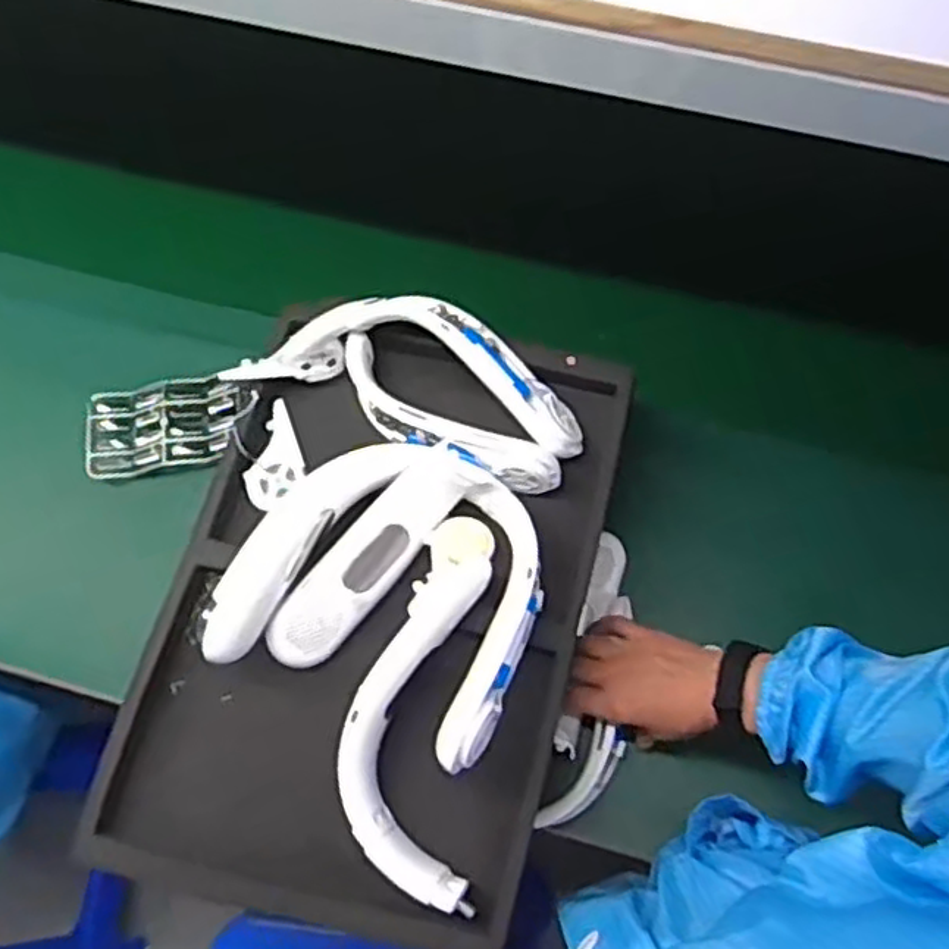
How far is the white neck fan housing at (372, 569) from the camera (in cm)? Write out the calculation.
Opposite edges: (239, 547), (514, 672)
Actual size ≈ 21.5 cm
Size in the image = √((514 − 239)² + (672 − 547)²) = 302 px
Focal length ≈ 880 px
Distance = focal length × actual size ÷ size in the image = 880 × 21.5 ÷ 302 = 62.6 cm
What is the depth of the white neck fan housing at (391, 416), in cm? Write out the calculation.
Opposite edges: (283, 341), (583, 453)
Actual size ≈ 24.3 cm
Size in the image = √((583 − 283)² + (453 − 341)²) = 320 px
Distance = focal length × actual size ÷ size in the image = 880 × 24.3 ÷ 320 = 66.8 cm
